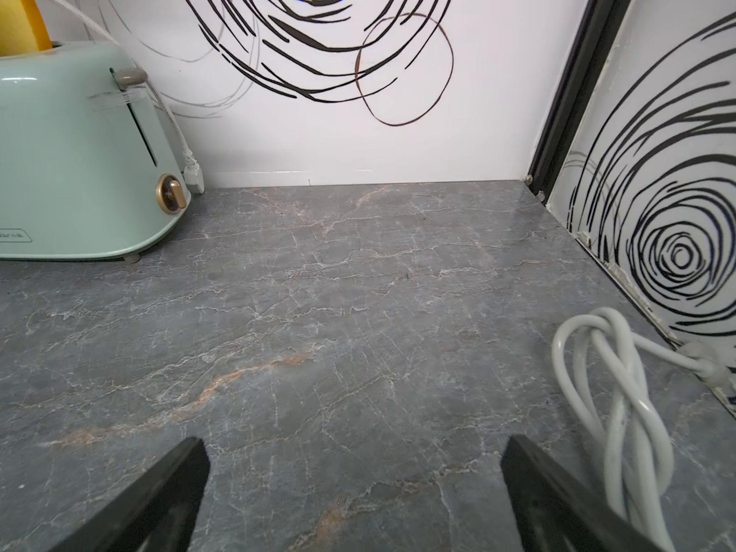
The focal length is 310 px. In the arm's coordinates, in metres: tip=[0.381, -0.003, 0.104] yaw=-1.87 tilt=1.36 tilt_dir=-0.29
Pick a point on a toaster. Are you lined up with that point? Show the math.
Toaster: pixel (54, 175)
Going straight down, the gripper lands at: (366, 541)
Offset right in the image ≈ -0.247 m
Offset up in the image ≈ 0.196 m
Image right, in the arm's axes = (cos(yaw), sin(yaw)) = (cos(-1.87), sin(-1.87)) = (-0.295, -0.956)
Image up, in the arm's axes = (-sin(yaw), cos(yaw)) = (0.956, -0.295)
Move = offset right × image right + offset up × image up = -0.247 × (-0.295, -0.956) + 0.196 × (0.956, -0.295) = (0.260, 0.178) m
New position = tip + move = (0.381, -0.003) + (0.260, 0.178) = (0.641, 0.175) m
Length of the move = √(0.260² + 0.178²) = 0.315 m
Lined up (within 0.02 m)? 0.315 ≥ 0.02, so no
